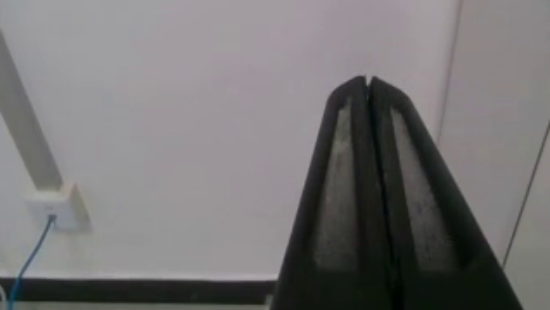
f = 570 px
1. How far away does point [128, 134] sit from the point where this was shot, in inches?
Depth: 26.9 inches.
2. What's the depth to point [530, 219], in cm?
39.2 centimetres.
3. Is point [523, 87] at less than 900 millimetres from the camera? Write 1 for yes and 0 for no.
1
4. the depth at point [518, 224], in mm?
396 millimetres.
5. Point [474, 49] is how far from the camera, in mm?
About 489 millimetres.
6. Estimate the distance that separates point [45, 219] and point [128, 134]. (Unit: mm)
Roughly 186 millimetres in a straight line.
